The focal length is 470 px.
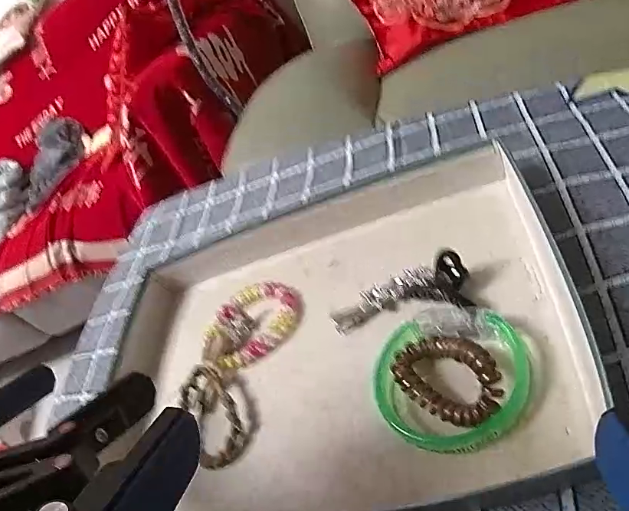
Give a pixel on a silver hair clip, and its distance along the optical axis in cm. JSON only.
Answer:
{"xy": [378, 303], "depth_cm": 26.4}

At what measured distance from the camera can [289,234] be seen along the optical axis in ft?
1.12

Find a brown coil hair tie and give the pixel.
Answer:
(447, 372)

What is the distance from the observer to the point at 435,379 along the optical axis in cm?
21.8

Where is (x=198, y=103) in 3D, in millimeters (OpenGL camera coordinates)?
(-227, 287, -852)

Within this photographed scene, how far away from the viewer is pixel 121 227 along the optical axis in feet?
3.41

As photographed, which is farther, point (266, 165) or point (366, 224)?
point (266, 165)

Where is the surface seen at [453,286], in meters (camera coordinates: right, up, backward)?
(0.073, -0.016, -0.240)

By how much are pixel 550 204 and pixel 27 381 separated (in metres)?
0.33

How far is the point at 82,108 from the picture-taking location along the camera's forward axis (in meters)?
1.47

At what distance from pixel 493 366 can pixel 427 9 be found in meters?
0.73

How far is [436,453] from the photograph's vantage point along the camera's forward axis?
0.20 metres

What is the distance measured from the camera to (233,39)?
1.14m

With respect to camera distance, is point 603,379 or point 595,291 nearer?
point 603,379

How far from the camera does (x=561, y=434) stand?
0.563 ft

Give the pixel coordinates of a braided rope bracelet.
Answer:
[221,418]

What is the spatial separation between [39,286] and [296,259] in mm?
1151

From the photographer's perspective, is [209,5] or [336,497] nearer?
[336,497]

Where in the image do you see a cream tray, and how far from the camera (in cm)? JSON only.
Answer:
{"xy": [332, 483], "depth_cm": 20.8}

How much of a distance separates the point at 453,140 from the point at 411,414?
0.23m

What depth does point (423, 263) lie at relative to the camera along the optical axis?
27.8 centimetres
